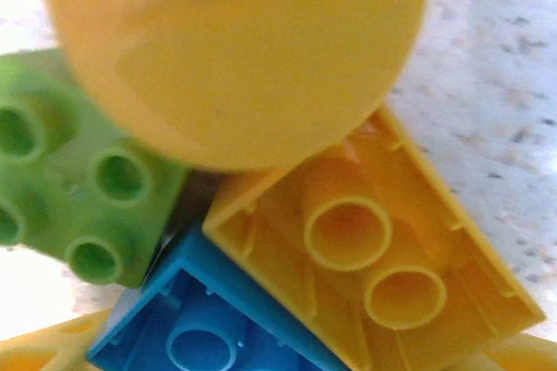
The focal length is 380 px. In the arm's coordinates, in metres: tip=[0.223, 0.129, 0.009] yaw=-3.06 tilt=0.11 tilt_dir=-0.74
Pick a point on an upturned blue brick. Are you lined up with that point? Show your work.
Upturned blue brick: pixel (231, 347)
Going straight down, the gripper lands at: (266, 327)
Error right in the image ≈ -0.005 m
Error up in the image ≈ 0.017 m, ignoring height (the point only appears below the landing spot because of the viewpoint)
Image right, in the arm's axes = (cos(yaw), sin(yaw)) = (cos(-3.06), sin(-3.06)) = (-0.997, -0.082)
Image up, in the arm's axes = (-sin(yaw), cos(yaw)) = (0.082, -0.997)
Move = error right × image right + error up × image up = -0.005 × (-0.997, -0.082) + 0.017 × (0.082, -0.997) = (0.006, -0.017) m
Goal = tip + move = (0.223, 0.129) + (0.006, -0.017) = (0.229, 0.112) m
Length of the move = √(0.006² + (-0.017)²) = 0.018 m
Lined up (within 0.02 m)? 0.018 < 0.02, so yes
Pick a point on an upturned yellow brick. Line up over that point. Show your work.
Upturned yellow brick: pixel (375, 270)
Going straight down, the gripper lands at: (266, 327)
Error right in the image ≈ 0.018 m
Error up in the image ≈ 0.034 m
Image right, in the arm's axes = (cos(yaw), sin(yaw)) = (cos(-3.06), sin(-3.06)) = (-0.997, -0.082)
Image up, in the arm's axes = (-sin(yaw), cos(yaw)) = (0.082, -0.997)
Move = error right × image right + error up × image up = 0.018 × (-0.997, -0.082) + 0.034 × (0.082, -0.997) = (-0.015, -0.035) m
Goal = tip + move = (0.223, 0.129) + (-0.015, -0.035) = (0.208, 0.094) m
Length of the move = √((-0.015)² + (-0.035)²) = 0.038 m
Lined up before the move (within 0.02 m)? 0.038 ≥ 0.02, so no
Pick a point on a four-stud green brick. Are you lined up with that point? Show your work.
Four-stud green brick: pixel (67, 193)
Going straight down, the gripper lands at: (266, 327)
Error right in the image ≈ -0.029 m
Error up in the image ≈ 0.045 m
Image right, in the arm's axes = (cos(yaw), sin(yaw)) = (cos(-3.06), sin(-3.06)) = (-0.997, -0.082)
Image up, in the arm's axes = (-sin(yaw), cos(yaw)) = (0.082, -0.997)
Move = error right × image right + error up × image up = -0.029 × (-0.997, -0.082) + 0.045 × (0.082, -0.997) = (0.033, -0.042) m
Goal = tip + move = (0.223, 0.129) + (0.033, -0.042) = (0.256, 0.087) m
Length of the move = √(0.033² + (-0.042)²) = 0.053 m
Lined up (within 0.02 m)? 0.053 ≥ 0.02, so no
